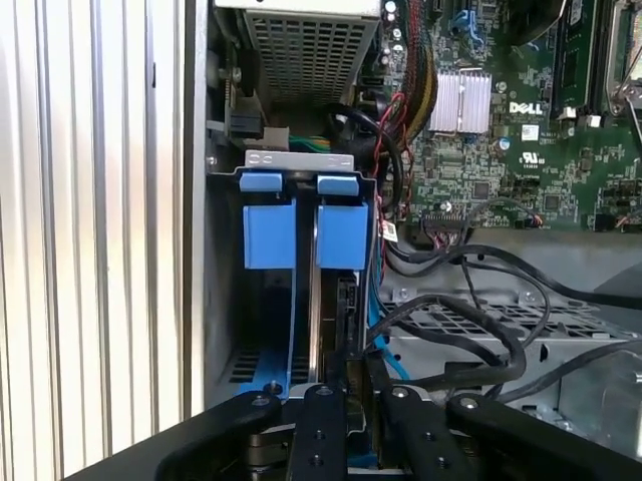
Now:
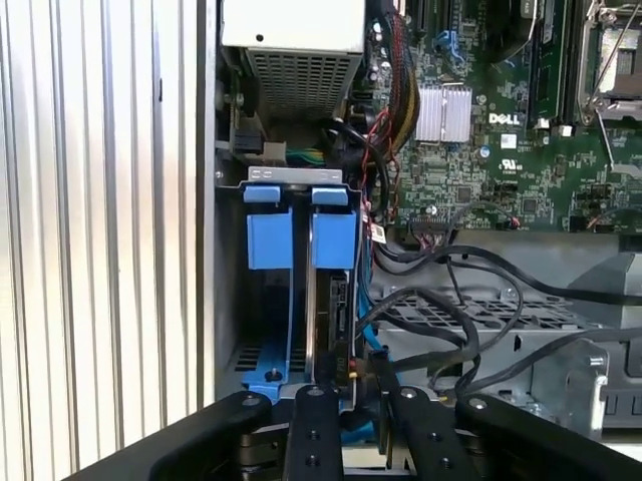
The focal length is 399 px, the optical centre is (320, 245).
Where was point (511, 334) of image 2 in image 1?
[536, 343]
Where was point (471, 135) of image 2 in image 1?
[490, 126]
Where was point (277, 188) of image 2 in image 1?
[278, 176]
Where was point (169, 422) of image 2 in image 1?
[160, 433]
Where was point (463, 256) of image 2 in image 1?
[479, 256]
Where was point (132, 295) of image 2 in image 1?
[122, 296]
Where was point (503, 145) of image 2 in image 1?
[524, 137]
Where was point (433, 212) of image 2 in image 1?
[448, 209]
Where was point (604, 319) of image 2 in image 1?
[636, 327]
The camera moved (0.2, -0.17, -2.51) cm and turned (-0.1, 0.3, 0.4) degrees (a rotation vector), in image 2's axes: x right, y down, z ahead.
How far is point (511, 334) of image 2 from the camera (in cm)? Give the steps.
Match in image 1: (536, 343)
Lens distortion: small
Corrected for the turn = (536, 343) rotated by (0.1, -0.3, -0.4) degrees = (534, 340)
Parallax in x = 534 − 511 = 23 px
Pixels from centre = 534 − 320 = 214 px
Depth = (focal length × move right − pixels from centre × move ahead) ÷ parallax = (399 × 0.2 − 214 × (-2.51)) ÷ 23 = (79.8 − (-537.14)) ÷ 23 = 616.94 ÷ 23 = 26.8 cm
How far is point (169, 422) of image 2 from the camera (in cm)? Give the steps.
Match in image 1: (160, 433)
Lens distortion: small
Corrected for the turn = (160, 433) rotated by (0.1, -0.3, -0.4) degrees = (159, 434)
Parallax in y = 434 − 422 = 12 px
Pixels from centre = 434 − 245 = 189 px
Depth = (focal length × move down − pixels from centre × move ahead) ÷ parallax = (399 × (-0.17) − 189 × (-2.51)) ÷ 12 = (-67.83 − (-474.39)) ÷ 12 = 406.56 ÷ 12 = 33.9 cm
